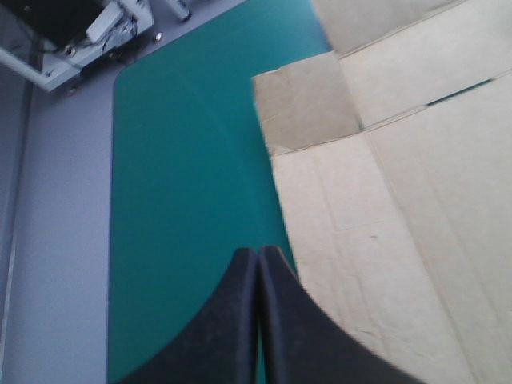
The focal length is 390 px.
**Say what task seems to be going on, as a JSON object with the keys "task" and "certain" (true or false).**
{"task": "handling or folding a flattened cardboard box", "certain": false}

**Robot, how far are your fingertips from the box at (400, 201) in millimetres?**
254mm

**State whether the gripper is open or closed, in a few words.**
closed, or nearly so

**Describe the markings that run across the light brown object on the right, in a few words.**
straight fold creases

